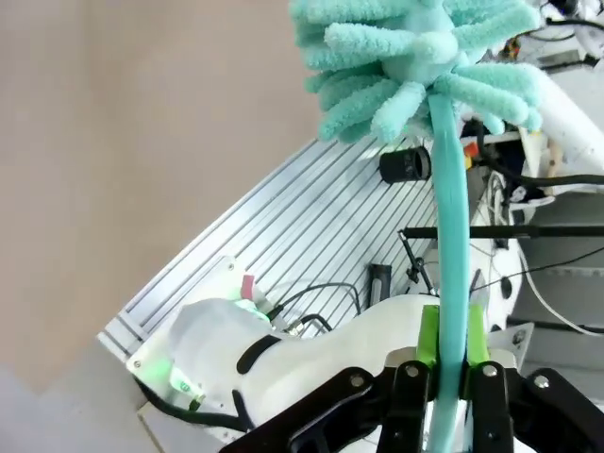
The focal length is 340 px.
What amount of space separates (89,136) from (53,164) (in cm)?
5.1

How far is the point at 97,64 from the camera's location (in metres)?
0.28

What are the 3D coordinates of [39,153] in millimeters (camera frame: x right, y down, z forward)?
(-246, -83, 235)

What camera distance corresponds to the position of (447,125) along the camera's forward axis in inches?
4.18

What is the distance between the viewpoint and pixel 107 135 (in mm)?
302

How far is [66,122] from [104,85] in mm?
64

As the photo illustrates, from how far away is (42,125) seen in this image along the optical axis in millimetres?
235

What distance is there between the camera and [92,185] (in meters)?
0.29

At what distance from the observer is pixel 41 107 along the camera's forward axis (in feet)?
0.76

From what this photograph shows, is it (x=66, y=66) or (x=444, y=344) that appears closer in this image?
(x=444, y=344)

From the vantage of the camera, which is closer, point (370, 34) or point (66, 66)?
point (370, 34)

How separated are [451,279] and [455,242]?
13 millimetres

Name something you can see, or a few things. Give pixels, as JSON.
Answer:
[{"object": "duster handle", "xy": [449, 226]}]

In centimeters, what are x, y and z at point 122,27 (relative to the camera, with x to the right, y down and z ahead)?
(-21.7, -25.2, 29.8)

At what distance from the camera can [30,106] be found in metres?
0.22

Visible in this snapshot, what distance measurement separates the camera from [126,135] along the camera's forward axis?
1.063 ft

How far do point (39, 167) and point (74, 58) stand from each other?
0.12m
